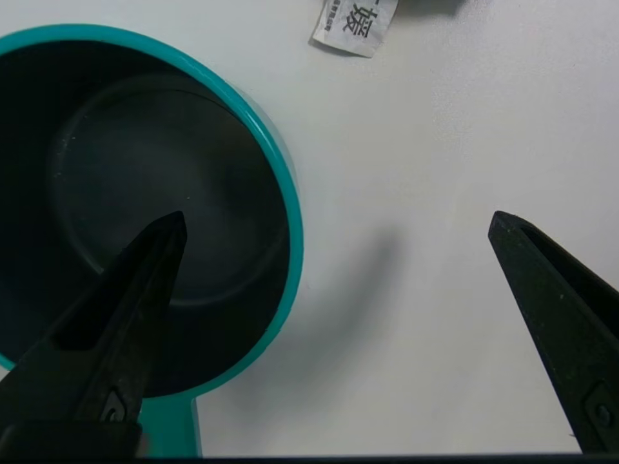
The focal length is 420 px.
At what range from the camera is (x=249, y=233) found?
0.612 feet

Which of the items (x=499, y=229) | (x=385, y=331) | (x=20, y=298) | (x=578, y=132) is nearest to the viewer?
(x=499, y=229)

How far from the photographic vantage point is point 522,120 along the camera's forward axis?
0.169 meters

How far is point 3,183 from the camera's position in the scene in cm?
15.0

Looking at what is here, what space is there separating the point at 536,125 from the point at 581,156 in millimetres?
23

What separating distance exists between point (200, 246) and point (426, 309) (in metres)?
0.109

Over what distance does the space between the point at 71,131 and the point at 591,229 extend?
0.747 ft

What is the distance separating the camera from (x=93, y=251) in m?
0.189

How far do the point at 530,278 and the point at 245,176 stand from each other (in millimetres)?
118

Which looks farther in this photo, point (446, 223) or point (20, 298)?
point (446, 223)

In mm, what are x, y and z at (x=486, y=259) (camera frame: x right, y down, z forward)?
(79, 12, 186)

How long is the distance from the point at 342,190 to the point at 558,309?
0.104 meters

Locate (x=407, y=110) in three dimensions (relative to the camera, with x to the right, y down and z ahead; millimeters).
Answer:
(40, -49, 170)

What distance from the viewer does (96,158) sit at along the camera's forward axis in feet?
0.591

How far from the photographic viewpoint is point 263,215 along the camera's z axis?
184 mm

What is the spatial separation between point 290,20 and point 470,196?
0.103 m

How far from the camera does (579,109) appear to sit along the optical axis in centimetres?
16.6

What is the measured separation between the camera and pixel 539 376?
0.201 metres

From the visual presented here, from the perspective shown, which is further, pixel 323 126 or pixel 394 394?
pixel 394 394

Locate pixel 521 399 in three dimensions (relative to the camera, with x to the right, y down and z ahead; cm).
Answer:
(10.6, 8.3, 20.5)

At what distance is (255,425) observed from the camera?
21.7 centimetres

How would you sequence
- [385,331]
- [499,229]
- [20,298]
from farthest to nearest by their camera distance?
1. [385,331]
2. [20,298]
3. [499,229]
